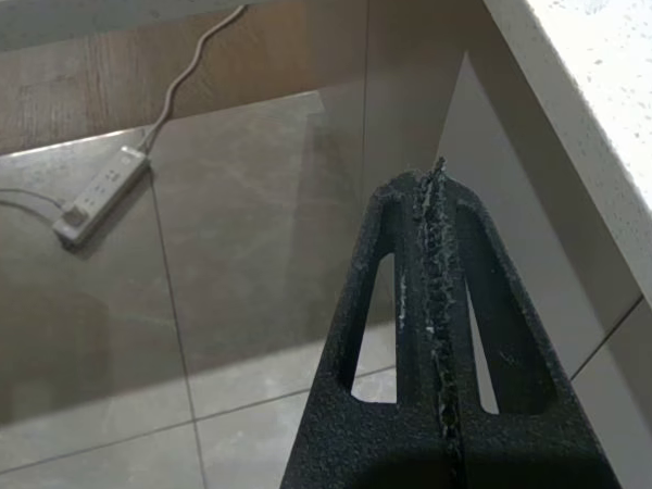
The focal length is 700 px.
Depth to pixel (292, 303), please. Measure in cm. Leave out the unit.
120

Depth to pixel (365, 69), please. Measure in cm. Leave out the unit.
90

Depth to pixel (229, 232), please. Measure in cm. Leave out the unit.
127

